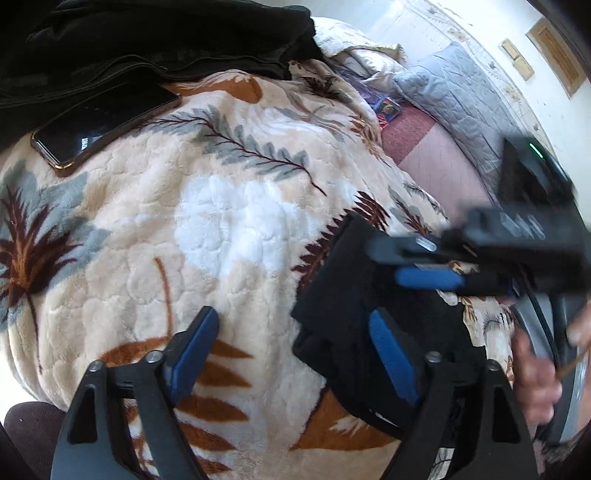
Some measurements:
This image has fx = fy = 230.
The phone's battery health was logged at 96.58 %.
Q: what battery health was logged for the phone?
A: The phone's battery health was logged at 96.58 %.
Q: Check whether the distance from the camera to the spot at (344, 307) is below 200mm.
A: yes
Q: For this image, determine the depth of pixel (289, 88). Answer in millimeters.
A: ~346mm
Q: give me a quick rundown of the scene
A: A cream blanket with brown and grey leaf prints is spread out, with a phone and some black cloth on it. Pillows sit further back near a pale wall, and a second gripper held by a hand comes in from the right. This camera's own gripper fingers, with blue pads, show along the bottom.
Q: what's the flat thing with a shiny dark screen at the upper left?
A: It's a smartphone lying face up.
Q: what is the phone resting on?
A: The phone is on the cream blanket, next to a black piece of fabric.
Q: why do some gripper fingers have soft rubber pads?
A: Soft pads add friction and conform to objects, so the gripper can hold them securely with less force.
